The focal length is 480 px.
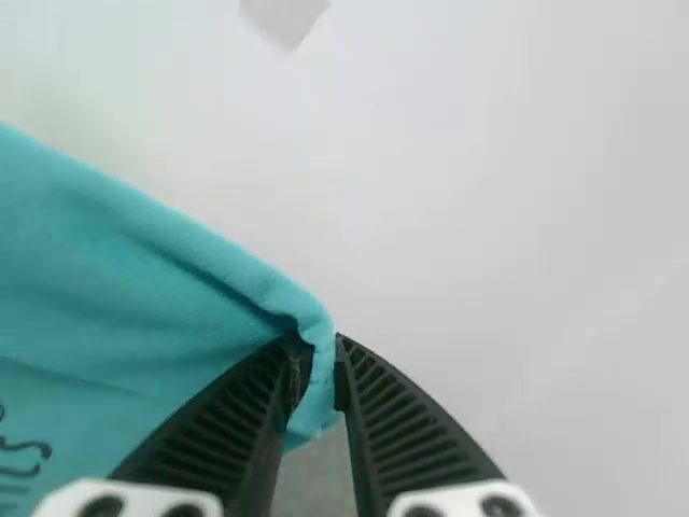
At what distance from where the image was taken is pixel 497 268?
58.1 centimetres

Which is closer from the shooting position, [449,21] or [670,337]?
[449,21]

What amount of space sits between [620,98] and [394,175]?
233mm

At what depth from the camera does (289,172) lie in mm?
504

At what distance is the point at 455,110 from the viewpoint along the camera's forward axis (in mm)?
475

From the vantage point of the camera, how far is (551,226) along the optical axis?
556 millimetres

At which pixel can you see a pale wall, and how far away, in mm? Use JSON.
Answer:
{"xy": [484, 161], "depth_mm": 505}

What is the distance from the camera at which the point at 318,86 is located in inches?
17.77

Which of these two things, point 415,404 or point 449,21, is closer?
point 415,404

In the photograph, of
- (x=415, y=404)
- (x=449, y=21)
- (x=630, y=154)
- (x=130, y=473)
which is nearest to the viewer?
(x=130, y=473)

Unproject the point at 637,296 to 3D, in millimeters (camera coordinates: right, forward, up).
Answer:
(356, 614, -47)

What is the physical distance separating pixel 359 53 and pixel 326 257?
0.223 meters

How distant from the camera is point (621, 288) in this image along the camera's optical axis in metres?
0.609

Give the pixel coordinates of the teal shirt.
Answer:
[130,302]

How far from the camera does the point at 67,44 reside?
38.1 cm

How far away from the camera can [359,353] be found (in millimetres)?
122

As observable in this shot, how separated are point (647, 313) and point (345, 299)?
1.246 ft

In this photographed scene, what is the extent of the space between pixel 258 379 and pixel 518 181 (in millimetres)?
467

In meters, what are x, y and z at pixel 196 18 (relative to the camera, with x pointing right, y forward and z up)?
(-0.128, 0.395, 0.195)
